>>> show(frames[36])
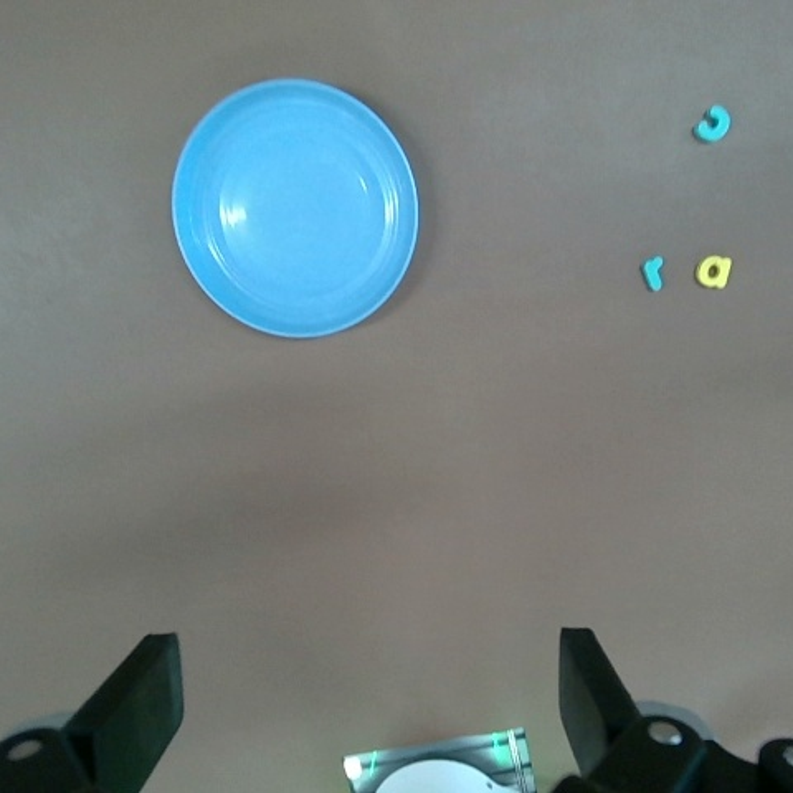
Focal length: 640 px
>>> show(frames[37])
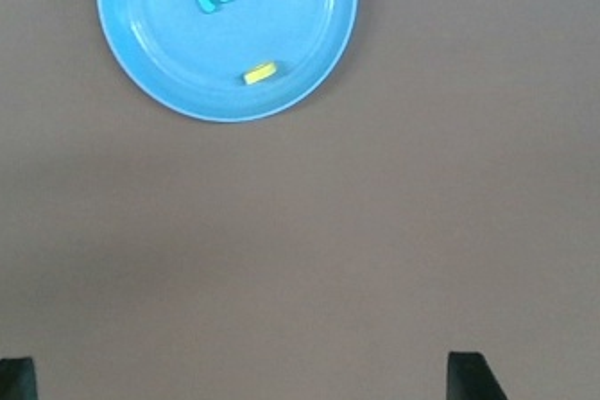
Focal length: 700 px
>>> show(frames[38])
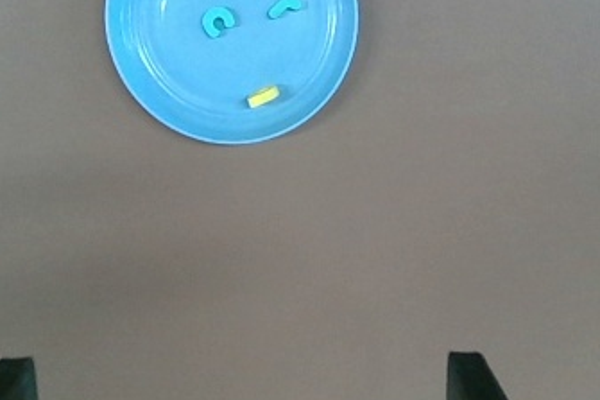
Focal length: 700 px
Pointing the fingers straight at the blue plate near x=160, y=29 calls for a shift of 0.095 meters to the left and 0.090 meters up.
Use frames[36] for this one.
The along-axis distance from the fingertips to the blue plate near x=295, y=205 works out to 0.378 meters.
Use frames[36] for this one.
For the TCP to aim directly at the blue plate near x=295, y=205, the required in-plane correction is 0.089 meters to the left and 0.192 meters up.
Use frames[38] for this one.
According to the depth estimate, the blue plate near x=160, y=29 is 0.557 meters from the camera.
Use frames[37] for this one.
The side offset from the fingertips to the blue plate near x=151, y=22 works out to 0.099 meters to the left.
